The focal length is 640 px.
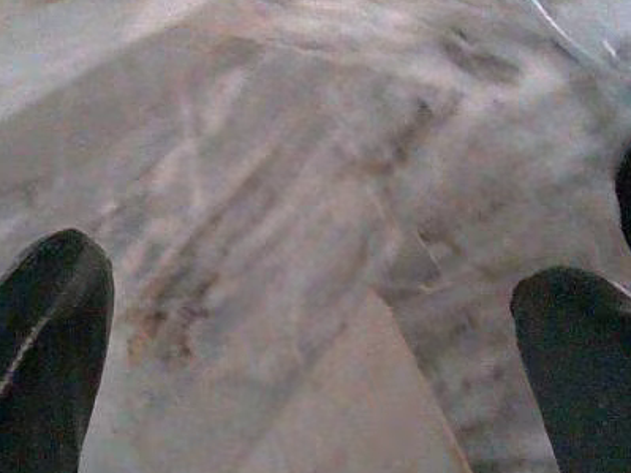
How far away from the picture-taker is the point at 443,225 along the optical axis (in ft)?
3.18

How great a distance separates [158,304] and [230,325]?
11.9cm

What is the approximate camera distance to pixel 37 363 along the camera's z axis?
6.6cm

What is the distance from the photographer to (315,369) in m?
0.85

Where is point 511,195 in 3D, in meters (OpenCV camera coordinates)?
(0.290, -0.059, 0.988)

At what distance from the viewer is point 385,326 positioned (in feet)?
2.88

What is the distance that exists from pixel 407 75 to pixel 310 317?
0.53 m

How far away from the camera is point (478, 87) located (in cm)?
114.9

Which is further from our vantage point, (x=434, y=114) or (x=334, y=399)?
(x=434, y=114)

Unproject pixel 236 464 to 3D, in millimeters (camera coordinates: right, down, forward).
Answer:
(-98, 283, 780)

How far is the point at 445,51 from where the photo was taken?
1225 millimetres

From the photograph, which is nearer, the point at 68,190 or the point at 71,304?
the point at 71,304

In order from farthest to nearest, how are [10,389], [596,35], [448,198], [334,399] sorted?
[596,35] > [448,198] > [334,399] > [10,389]

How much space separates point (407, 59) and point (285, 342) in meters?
0.62

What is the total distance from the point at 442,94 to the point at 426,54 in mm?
115

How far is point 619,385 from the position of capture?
0.255 feet

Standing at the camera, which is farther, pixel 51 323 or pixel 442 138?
pixel 442 138

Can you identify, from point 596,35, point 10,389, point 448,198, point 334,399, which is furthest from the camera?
point 596,35

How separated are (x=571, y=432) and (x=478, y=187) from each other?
94.5cm

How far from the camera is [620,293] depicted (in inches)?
3.46

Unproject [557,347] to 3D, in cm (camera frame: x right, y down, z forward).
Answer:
(3.4, 1.6, 9.3)

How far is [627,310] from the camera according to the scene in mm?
82

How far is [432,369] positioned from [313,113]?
21.03 inches
